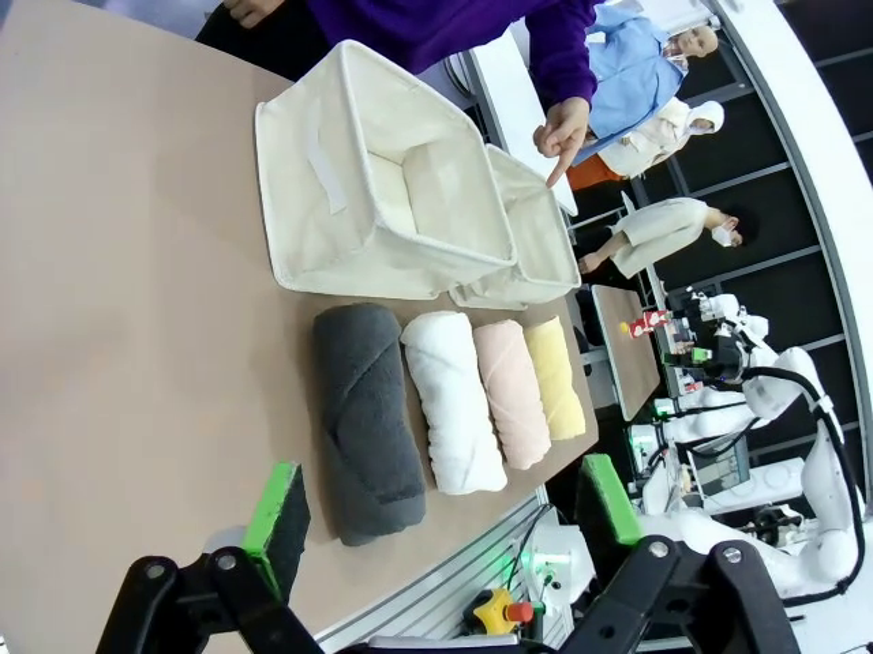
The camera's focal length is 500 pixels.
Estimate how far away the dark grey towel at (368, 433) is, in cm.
44.3
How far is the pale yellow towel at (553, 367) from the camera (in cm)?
89.7
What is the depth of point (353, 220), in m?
0.41
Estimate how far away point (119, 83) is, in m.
0.34
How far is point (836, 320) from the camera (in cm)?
284.3
